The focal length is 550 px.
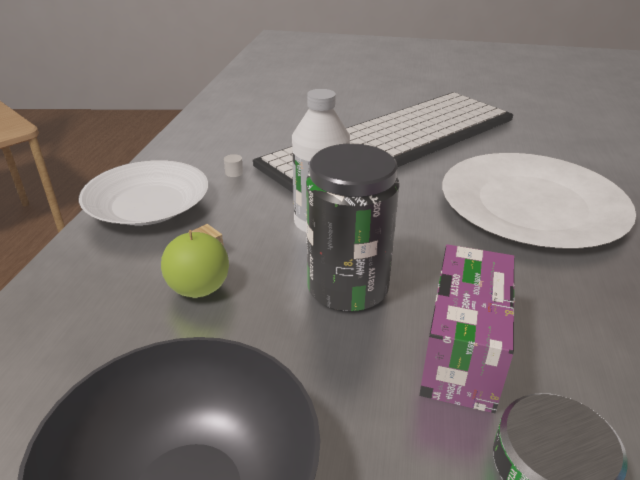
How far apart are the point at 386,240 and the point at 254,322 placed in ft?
0.490

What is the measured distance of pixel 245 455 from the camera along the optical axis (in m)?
0.407

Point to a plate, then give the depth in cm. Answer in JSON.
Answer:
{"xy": [539, 200], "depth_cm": 71.0}

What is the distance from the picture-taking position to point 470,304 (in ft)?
1.457

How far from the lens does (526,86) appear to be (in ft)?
3.496

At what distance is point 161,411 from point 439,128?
24.26 inches

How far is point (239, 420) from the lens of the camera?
16.70 inches

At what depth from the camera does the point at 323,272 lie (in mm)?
519

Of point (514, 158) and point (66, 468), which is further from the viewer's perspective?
point (514, 158)

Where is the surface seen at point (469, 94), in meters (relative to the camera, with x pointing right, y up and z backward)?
(0.280, 0.272, -1.029)

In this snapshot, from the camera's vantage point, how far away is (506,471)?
0.387 m

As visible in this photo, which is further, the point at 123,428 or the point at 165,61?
the point at 165,61

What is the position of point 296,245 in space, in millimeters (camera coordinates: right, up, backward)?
(-27, -6, -633)

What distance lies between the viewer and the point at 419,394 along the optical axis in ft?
1.501

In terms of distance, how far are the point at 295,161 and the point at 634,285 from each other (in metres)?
0.385

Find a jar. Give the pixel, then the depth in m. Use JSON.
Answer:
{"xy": [350, 225], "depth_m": 0.478}

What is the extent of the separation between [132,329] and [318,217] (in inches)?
8.19

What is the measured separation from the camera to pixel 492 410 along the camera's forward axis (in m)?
0.444

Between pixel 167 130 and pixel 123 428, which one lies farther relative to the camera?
pixel 167 130
